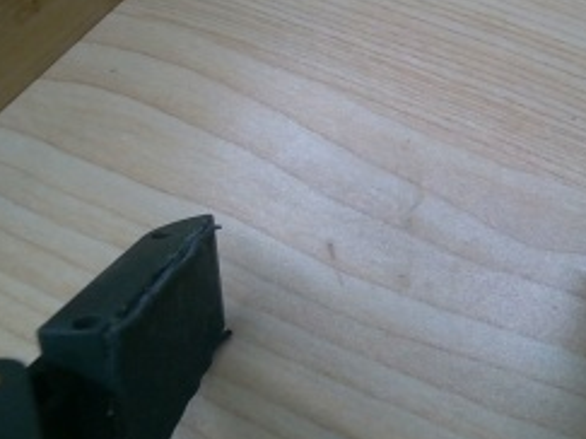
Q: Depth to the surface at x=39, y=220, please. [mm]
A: approx. 122 mm
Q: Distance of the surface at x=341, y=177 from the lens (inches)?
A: approx. 4.6 in
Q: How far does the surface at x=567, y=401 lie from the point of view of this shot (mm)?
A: approx. 88 mm
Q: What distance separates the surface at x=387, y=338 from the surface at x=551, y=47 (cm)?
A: approx. 8.8 cm
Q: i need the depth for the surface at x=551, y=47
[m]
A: approx. 0.126 m
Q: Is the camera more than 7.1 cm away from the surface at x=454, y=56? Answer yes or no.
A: yes
